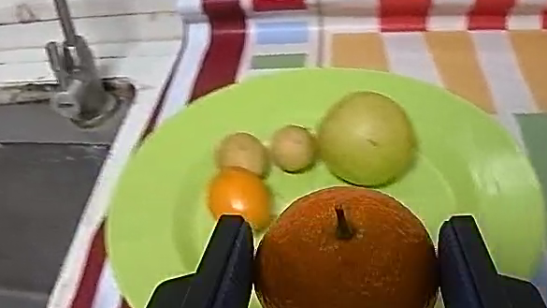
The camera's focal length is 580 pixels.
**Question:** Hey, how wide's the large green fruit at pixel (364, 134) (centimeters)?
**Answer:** 4.8 centimeters

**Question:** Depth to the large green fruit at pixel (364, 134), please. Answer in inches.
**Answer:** 11.3 inches

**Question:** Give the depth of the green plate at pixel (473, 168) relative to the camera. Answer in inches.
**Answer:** 12.0 inches

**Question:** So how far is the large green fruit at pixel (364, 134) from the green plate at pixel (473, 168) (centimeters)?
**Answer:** 6.7 centimeters

